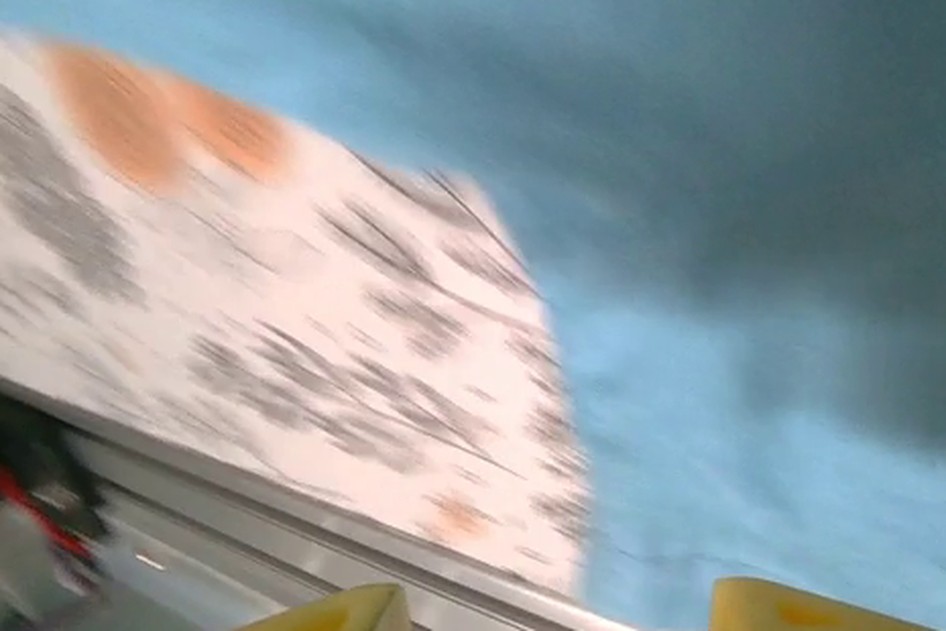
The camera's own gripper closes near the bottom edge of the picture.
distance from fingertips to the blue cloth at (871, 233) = 6 cm
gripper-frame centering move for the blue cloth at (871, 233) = 4 cm to the right; 4 cm up
